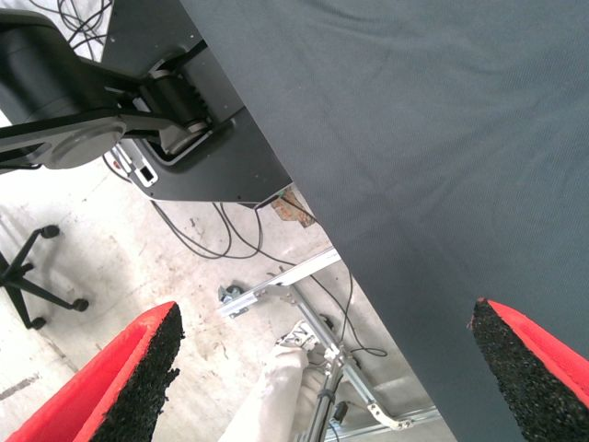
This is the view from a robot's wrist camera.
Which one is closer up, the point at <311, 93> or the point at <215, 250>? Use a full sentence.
Between the point at <311, 93> and the point at <215, 250>, the one closer to the camera is the point at <311, 93>.
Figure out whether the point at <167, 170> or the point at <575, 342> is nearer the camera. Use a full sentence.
Measured from the camera, the closer of the point at <575, 342> and the point at <167, 170> is the point at <575, 342>.
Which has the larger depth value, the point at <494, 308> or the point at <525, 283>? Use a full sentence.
Measured from the camera, the farther of the point at <494, 308> and the point at <525, 283> is the point at <525, 283>.
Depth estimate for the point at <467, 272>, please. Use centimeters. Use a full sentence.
The point at <467, 272> lies at roughly 23.8 cm from the camera.
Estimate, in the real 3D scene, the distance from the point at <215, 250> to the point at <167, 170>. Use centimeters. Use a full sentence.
Between the point at <215, 250> and the point at <167, 170>, the distance is 59.5 cm.
